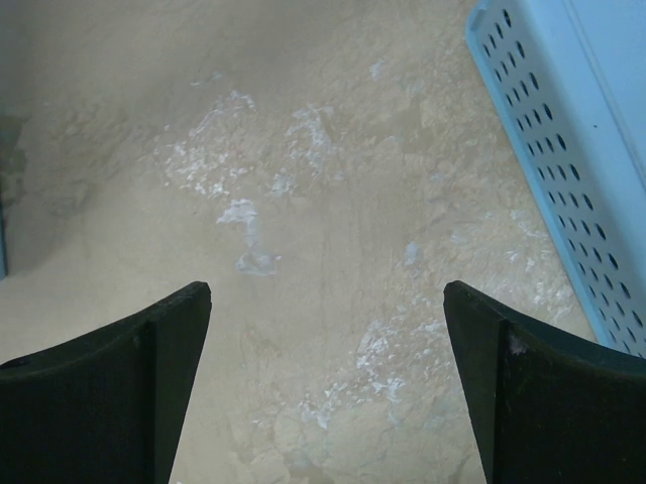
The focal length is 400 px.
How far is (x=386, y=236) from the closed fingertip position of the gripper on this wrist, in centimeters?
12.3

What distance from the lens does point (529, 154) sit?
22.4 cm

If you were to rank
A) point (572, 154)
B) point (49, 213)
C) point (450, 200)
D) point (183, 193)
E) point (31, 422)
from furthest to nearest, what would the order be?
point (49, 213) > point (183, 193) > point (450, 200) > point (572, 154) > point (31, 422)

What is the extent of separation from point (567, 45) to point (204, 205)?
9.34 inches

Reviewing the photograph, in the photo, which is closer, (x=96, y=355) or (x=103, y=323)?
(x=96, y=355)

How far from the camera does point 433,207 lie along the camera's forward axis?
0.253 m

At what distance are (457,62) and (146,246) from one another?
258mm

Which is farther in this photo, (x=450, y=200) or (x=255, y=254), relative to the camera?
(x=255, y=254)

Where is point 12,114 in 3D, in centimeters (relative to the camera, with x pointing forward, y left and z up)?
(31.8, 25.8, 10.8)

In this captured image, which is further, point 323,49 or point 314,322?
point 314,322

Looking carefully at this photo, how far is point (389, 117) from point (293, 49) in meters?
0.077

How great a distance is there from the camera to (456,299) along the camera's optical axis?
0.446ft

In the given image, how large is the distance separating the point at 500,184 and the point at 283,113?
0.147 metres

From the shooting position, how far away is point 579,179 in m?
0.171

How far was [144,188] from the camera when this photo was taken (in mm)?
302

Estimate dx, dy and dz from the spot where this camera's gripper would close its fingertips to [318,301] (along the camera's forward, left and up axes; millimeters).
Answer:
(136, 7, -23)

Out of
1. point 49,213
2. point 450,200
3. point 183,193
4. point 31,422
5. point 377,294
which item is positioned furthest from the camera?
point 49,213

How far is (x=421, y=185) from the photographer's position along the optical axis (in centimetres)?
25.2

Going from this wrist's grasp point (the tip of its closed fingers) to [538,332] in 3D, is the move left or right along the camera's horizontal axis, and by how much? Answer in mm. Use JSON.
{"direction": "right", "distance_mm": 51}

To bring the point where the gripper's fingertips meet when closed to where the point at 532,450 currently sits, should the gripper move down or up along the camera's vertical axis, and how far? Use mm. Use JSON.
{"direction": "down", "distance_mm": 29}

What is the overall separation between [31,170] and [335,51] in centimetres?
26.9

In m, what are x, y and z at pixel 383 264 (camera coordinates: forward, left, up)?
(0.269, -0.036, -0.012)

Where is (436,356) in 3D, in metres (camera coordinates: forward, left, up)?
(0.273, -0.074, -0.075)

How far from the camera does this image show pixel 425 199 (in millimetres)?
253

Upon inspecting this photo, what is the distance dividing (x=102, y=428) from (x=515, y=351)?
9.2 cm

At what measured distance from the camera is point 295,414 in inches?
12.20

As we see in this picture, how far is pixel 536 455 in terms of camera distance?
0.276 ft
